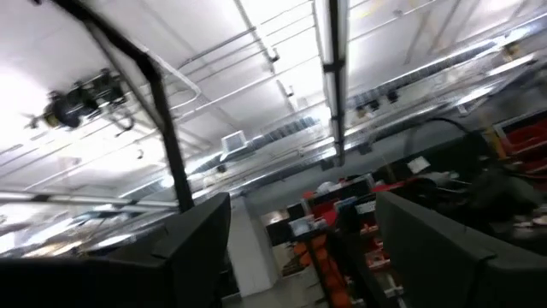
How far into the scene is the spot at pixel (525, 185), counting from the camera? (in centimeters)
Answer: It's 54.3 centimeters away.
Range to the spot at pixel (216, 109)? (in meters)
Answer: It's 3.620 meters away.
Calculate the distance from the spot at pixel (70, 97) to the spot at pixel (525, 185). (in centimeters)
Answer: Around 305.3 centimeters.
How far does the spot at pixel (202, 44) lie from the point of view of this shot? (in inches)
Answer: 101.4 inches.
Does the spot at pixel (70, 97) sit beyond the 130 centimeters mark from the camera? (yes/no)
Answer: Yes.
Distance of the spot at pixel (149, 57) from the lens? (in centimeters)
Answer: Around 76.1 centimeters.
